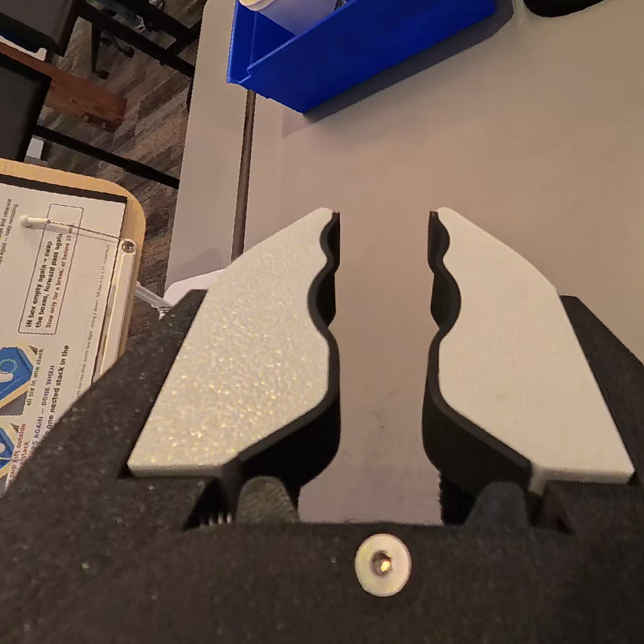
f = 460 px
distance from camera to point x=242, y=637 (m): 0.052
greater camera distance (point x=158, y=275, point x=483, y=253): point x=158, y=275
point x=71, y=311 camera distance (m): 0.472
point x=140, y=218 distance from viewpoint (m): 0.514
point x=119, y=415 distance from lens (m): 0.077
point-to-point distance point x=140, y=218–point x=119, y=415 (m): 0.484
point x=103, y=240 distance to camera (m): 0.489
